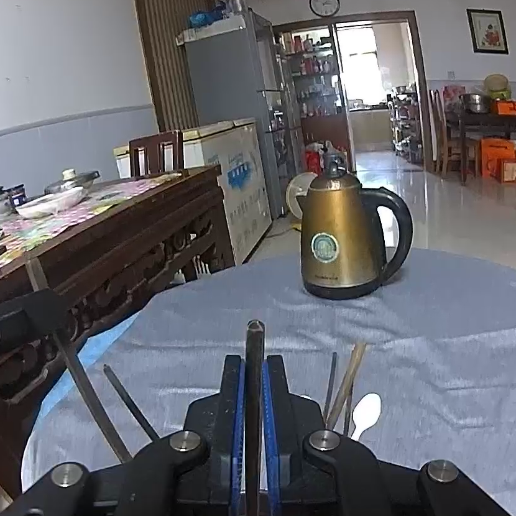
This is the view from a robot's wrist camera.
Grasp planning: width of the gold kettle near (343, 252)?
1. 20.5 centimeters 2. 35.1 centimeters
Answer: 1.
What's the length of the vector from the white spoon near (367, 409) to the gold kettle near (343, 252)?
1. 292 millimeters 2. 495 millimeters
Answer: 1.
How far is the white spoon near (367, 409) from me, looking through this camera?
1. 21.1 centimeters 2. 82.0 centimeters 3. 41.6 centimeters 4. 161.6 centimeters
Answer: 3.
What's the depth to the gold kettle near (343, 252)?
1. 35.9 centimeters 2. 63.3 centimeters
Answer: 2.
